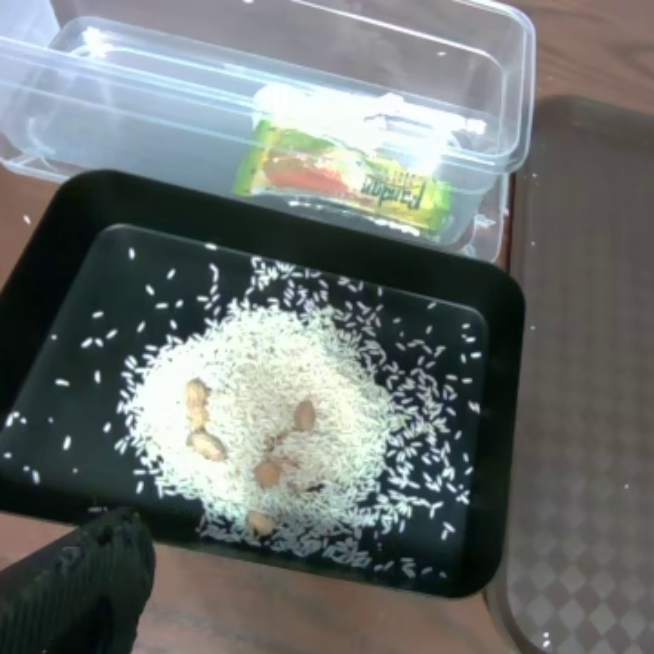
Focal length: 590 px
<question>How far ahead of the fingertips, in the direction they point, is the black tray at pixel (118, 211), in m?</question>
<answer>0.280 m</answer>
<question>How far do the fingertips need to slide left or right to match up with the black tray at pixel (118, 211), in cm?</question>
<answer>left 17.7 cm</answer>
